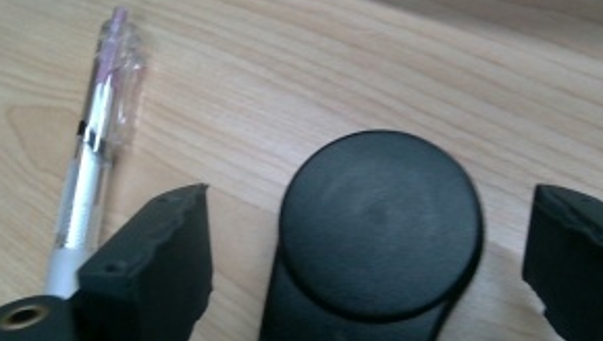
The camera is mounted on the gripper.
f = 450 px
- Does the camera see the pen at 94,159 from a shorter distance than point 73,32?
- Yes.
